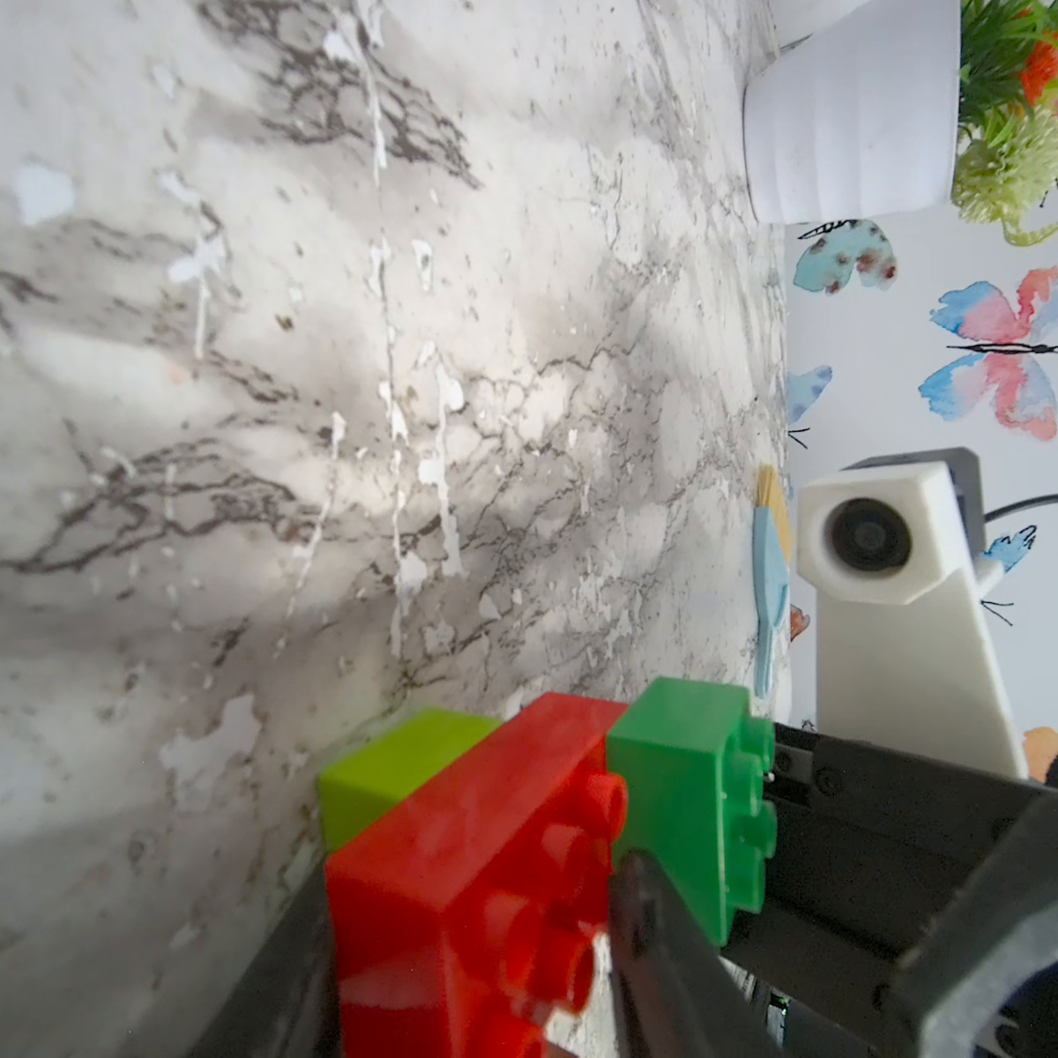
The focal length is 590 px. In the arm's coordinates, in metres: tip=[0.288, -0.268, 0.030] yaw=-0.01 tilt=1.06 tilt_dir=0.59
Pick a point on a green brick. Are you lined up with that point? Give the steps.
Green brick: at (368, 780)
Where the gripper would land if it went straight down: (379, 842)
Error right in the picture ≈ -0.013 m
Error up in the picture ≈ 0.015 m
Picture right, in the arm's axes = (cos(yaw), sin(yaw)) = (cos(-0.01), sin(-0.01)) = (1.000, -0.010)
Picture up, in the arm's axes = (-sin(yaw), cos(yaw)) = (0.010, 1.000)
Move = error right × picture right + error up × picture up = -0.013 × (1.000, -0.010) + 0.015 × (0.010, 1.000) = (-0.013, 0.015) m
Target = tip + move = (0.288, -0.268) + (-0.013, 0.015) = (0.275, -0.253) m
Length of the move = √((-0.013)² + 0.015²) = 0.01985 m
Lined up (within 0.02 m)? 0.01985 < 0.02, so yes
